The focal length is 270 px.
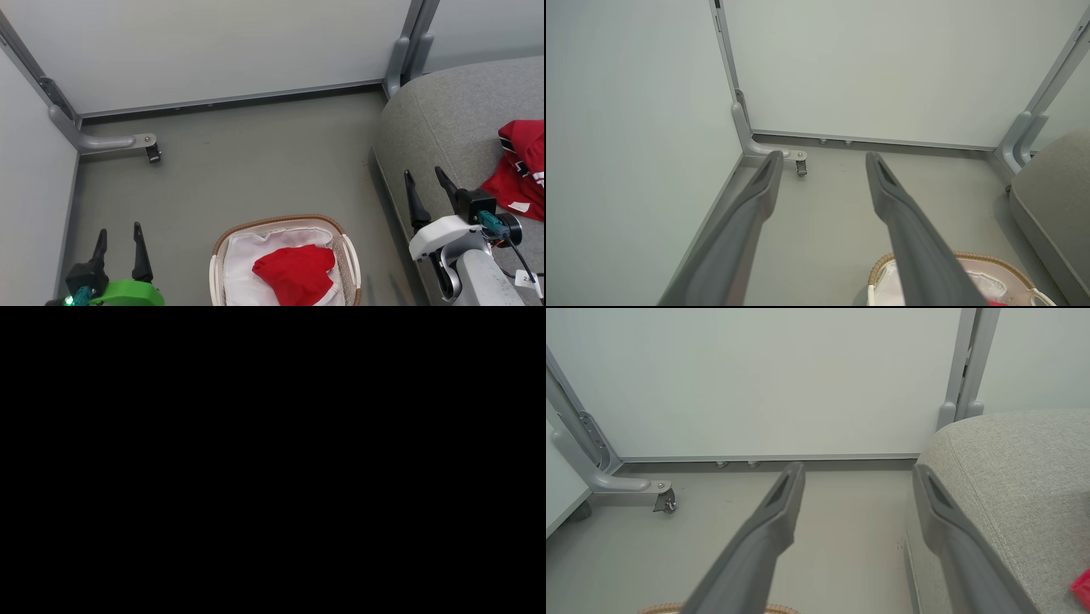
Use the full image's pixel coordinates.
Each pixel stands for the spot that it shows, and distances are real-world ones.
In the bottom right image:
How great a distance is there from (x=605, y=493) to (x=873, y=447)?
752 millimetres

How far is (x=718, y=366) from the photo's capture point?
2.199ft

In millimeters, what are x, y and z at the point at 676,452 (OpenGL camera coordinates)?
(-426, 27, -870)

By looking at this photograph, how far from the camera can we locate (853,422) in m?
0.726

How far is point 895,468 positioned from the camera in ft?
2.690

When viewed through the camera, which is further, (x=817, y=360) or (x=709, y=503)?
(x=709, y=503)

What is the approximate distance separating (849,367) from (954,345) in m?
0.244

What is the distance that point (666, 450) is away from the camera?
868 millimetres

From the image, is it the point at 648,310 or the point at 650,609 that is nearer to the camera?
the point at 650,609

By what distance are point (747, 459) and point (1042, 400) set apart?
82.5 cm

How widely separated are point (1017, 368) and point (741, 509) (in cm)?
78.2

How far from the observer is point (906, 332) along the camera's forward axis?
1.842 ft

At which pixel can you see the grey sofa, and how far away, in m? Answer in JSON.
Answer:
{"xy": [1009, 482], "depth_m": 0.281}

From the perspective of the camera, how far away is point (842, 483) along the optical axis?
0.800 m

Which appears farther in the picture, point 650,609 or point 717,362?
point 717,362

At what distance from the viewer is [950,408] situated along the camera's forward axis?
656mm

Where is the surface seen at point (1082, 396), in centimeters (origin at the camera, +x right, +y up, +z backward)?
(65.6, 15.8, -58.5)

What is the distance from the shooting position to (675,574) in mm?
654
